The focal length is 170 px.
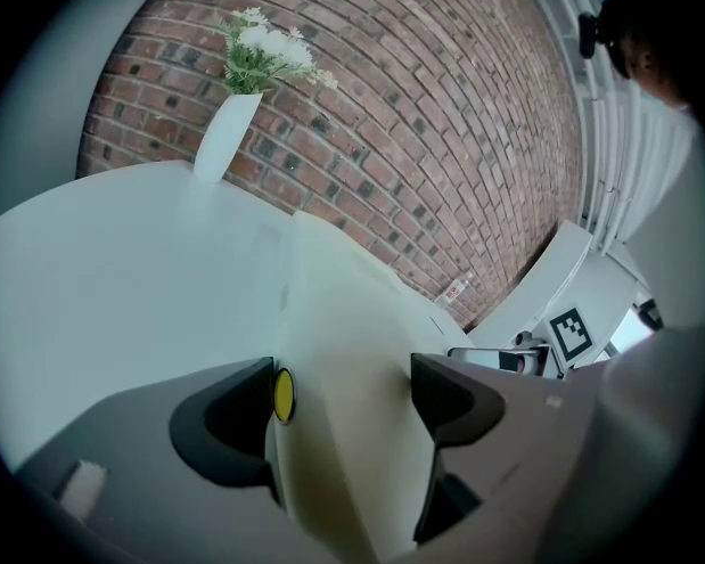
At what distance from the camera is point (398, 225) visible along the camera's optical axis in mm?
523

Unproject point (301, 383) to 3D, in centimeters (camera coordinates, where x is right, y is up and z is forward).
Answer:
(-2.7, -5.4, 8.1)

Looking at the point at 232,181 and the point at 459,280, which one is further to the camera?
the point at 459,280

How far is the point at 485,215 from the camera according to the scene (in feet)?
1.963

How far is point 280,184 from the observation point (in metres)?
0.361

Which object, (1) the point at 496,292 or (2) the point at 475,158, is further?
(1) the point at 496,292

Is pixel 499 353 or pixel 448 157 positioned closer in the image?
pixel 499 353

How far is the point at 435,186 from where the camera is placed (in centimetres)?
46.9

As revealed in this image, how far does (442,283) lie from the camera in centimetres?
77.9

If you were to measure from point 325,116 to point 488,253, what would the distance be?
0.921 m

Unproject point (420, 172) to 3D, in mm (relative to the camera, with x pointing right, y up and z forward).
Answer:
(201, 318, 431)

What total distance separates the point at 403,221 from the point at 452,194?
0.208m

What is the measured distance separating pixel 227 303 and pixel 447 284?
0.881 metres

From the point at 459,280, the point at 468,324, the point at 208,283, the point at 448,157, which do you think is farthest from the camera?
the point at 468,324

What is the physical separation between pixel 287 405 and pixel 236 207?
1.081 ft

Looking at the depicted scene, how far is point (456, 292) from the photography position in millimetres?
756

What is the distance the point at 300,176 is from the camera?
0.363m

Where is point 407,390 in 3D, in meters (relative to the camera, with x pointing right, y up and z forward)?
(0.036, -0.071, 0.100)

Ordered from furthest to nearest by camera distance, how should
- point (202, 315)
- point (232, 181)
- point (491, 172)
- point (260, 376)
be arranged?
point (491, 172)
point (232, 181)
point (202, 315)
point (260, 376)

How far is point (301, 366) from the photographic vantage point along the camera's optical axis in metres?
0.088

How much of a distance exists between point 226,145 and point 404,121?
0.420 m

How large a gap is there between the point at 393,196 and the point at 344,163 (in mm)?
170

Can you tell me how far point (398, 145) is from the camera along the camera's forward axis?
37.1 centimetres
